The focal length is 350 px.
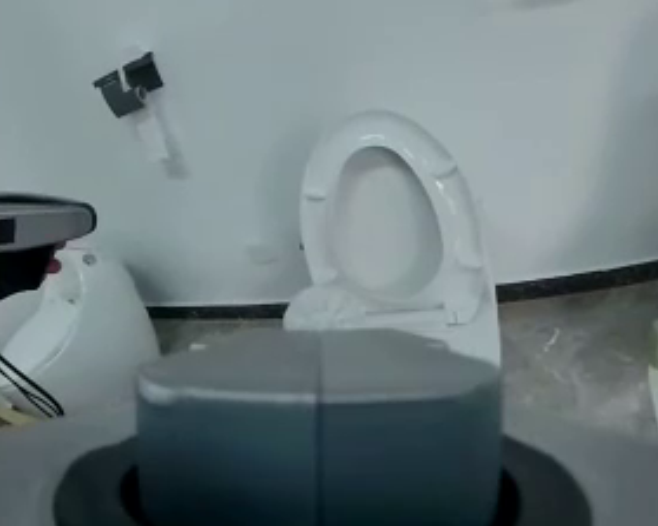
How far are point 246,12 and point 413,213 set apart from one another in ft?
2.20

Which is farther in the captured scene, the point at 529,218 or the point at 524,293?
the point at 524,293

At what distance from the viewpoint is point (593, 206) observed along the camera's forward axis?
0.92 meters

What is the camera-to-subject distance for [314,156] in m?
0.67

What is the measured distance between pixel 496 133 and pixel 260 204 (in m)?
0.75

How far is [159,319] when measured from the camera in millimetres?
1719

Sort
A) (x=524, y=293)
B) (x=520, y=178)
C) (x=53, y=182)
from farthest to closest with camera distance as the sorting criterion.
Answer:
1. (x=53, y=182)
2. (x=524, y=293)
3. (x=520, y=178)

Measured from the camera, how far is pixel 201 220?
1257mm

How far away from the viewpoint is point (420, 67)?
786mm

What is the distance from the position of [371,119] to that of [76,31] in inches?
41.27

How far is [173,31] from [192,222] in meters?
0.68

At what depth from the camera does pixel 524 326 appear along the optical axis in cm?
111.0

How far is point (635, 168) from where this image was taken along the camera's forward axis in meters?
0.82

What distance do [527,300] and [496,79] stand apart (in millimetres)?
770

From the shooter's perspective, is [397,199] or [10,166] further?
[10,166]

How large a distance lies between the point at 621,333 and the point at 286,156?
3.885 ft

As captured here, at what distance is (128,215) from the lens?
132.5cm

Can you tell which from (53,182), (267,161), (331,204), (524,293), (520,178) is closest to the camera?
(331,204)

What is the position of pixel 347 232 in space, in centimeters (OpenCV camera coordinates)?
(4.0, -6.4, 74.8)

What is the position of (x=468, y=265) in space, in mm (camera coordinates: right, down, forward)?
(268, 9, 669)

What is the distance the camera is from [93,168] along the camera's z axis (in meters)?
1.20

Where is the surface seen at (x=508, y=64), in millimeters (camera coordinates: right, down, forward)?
(445, -470, 736)

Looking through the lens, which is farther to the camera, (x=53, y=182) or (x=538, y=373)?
(x=53, y=182)
